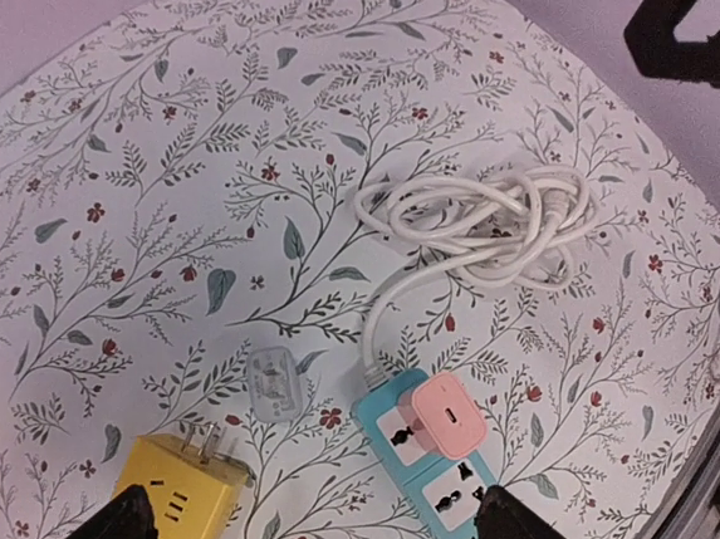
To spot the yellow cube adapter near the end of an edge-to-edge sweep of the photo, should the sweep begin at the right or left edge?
Right
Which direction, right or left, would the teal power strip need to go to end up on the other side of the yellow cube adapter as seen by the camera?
Left
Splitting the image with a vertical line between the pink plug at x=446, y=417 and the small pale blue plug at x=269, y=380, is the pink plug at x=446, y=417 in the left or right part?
Right
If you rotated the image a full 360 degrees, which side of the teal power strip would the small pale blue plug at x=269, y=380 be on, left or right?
Left
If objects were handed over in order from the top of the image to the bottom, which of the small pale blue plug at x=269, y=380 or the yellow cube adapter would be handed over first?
The small pale blue plug
